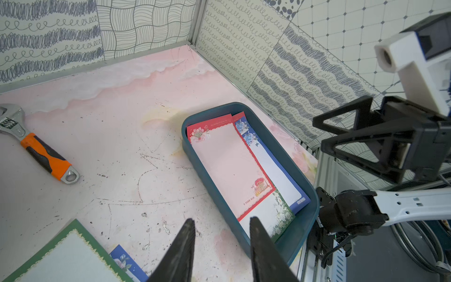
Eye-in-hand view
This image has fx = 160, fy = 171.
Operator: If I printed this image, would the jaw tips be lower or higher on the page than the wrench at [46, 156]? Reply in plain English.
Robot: In the image, the jaw tips appear lower than the wrench at [46, 156].
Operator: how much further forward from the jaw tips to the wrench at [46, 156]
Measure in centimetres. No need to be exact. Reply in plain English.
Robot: Looking down the gripper's axis, the fingertips are behind the wrench at [46, 156] by 17 centimetres.
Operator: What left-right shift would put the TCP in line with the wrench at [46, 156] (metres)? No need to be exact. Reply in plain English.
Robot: To line the gripper up with the wrench at [46, 156], it needs to move 0.31 metres left.
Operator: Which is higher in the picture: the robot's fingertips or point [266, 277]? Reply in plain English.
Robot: The robot's fingertips are higher in the picture.
